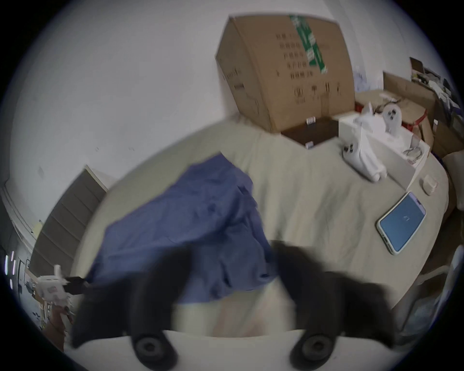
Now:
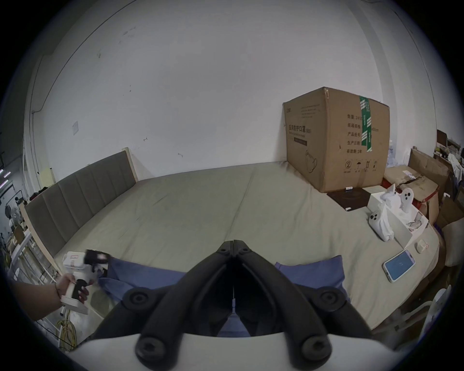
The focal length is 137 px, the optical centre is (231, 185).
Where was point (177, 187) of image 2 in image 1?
[133, 181]
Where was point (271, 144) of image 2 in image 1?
[216, 102]
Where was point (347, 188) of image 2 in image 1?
[309, 122]
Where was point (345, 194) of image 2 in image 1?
[306, 129]
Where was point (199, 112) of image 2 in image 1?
[132, 100]
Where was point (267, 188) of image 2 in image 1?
[209, 150]
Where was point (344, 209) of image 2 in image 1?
[304, 146]
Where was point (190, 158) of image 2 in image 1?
[142, 148]
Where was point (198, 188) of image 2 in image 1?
[148, 175]
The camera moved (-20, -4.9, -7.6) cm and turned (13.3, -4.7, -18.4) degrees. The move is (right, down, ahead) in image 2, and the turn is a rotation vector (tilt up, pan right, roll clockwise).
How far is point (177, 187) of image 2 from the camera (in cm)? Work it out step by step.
Same point in image 1: (133, 181)
Lens distortion: too large to triangulate
Depth ~ 88.9 cm
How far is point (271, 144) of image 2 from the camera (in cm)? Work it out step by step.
Same point in image 1: (216, 102)
Lens distortion: too large to triangulate
Depth ~ 108.8 cm
